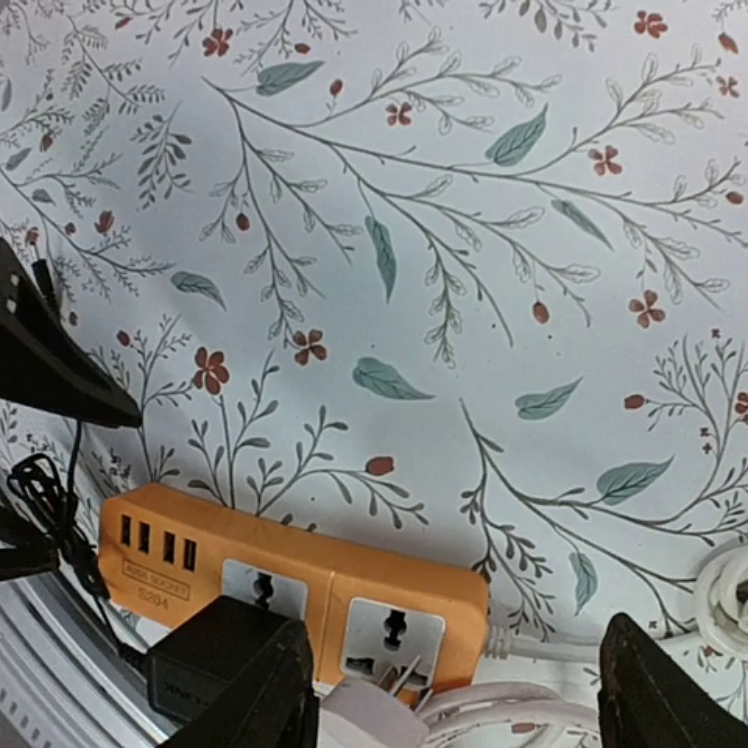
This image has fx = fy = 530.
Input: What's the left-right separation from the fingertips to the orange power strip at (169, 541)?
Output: Maybe 10.8 centimeters left.
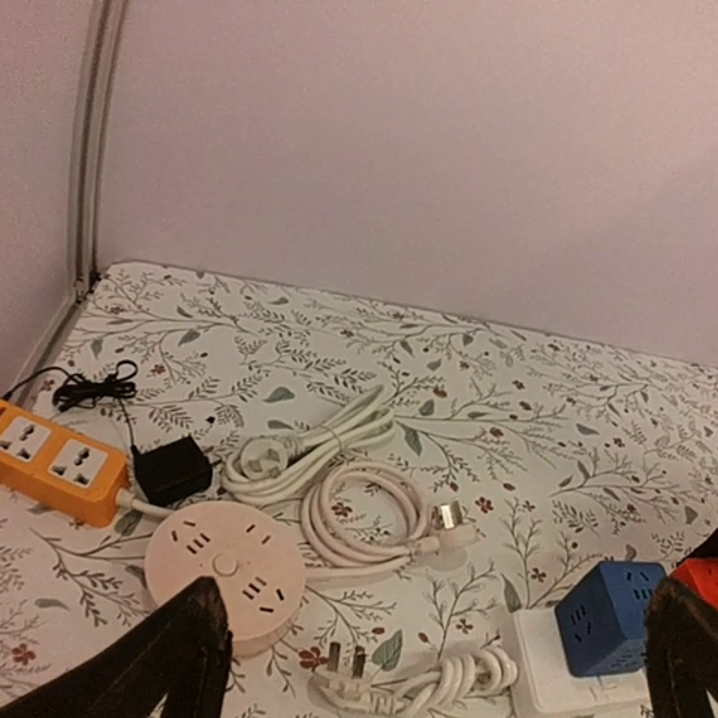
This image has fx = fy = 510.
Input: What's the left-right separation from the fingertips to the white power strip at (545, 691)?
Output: Maybe 6.8 centimeters right.
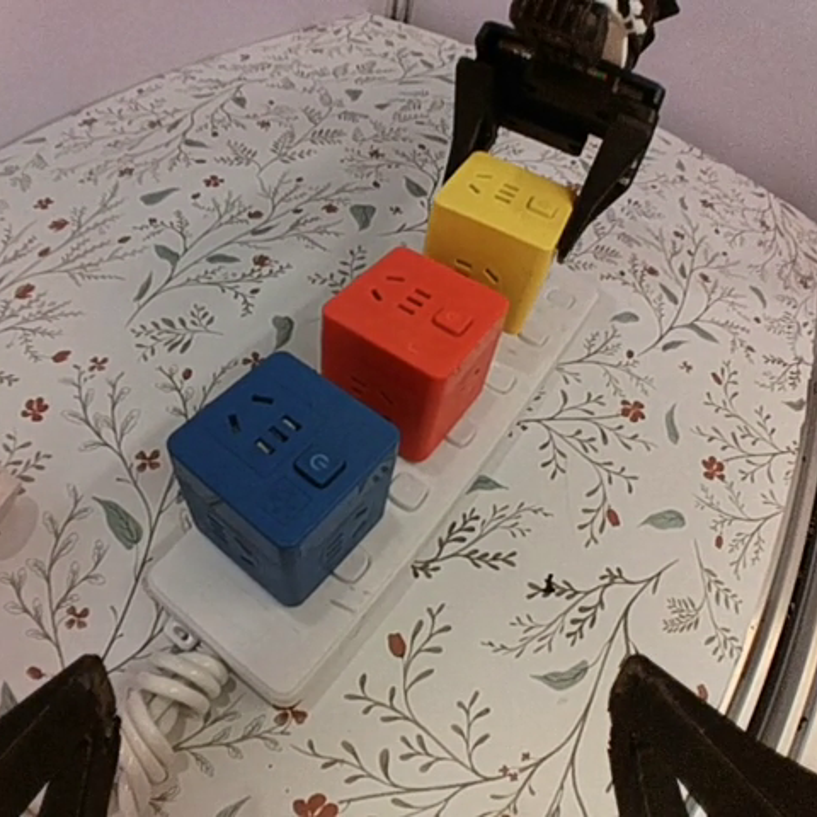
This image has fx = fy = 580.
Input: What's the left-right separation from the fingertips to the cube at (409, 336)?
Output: Maybe 1.8 centimeters right.
